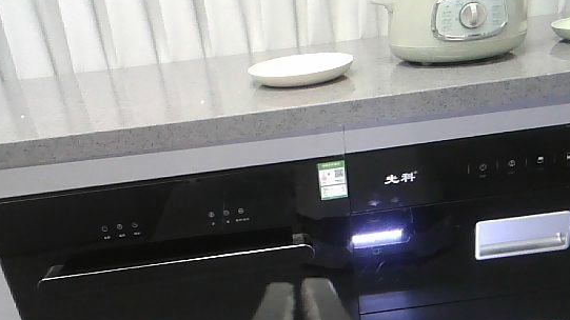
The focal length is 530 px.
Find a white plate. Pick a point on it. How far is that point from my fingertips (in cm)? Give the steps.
Where the fingertips would meet: at (296, 318), depth: about 12.0 cm
White plate: at (299, 75), depth: about 88.3 cm
Forward = object depth - fingertip depth = 88.3 - 12.0 = 76.3 cm
Right of the fingertips: about 0.6 cm
Down from the fingertips: about -21.7 cm
Distance = sqrt(forward^2 + right^2 + down^2) = sqrt(76.3^2 + 0.6^2 + (-21.7)^2) = 79.3 cm
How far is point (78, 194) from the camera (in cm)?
83.5
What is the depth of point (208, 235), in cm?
88.0
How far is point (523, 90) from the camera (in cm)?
79.7
